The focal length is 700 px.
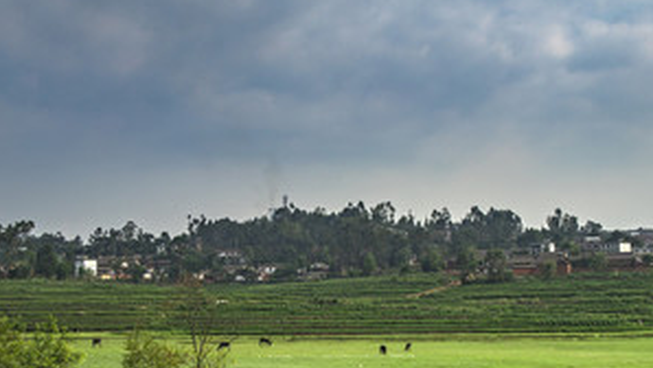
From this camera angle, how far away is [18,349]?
29185 millimetres

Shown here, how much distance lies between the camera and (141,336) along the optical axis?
3104 centimetres

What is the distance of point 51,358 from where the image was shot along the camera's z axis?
28.8 meters

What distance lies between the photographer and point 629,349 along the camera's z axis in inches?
2833

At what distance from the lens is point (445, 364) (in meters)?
59.3

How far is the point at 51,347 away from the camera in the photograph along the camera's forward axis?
2919 cm

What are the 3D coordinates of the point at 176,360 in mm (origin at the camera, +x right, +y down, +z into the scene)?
(-6298, 7458, 28774)

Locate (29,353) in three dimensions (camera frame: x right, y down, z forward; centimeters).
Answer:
(-1255, 723, 2902)

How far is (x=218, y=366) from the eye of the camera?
28.9 metres

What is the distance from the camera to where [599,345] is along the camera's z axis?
77.8 meters

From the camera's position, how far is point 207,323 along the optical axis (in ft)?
97.0

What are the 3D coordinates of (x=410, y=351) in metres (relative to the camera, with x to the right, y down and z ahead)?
(8.90, 17.77, 72.12)
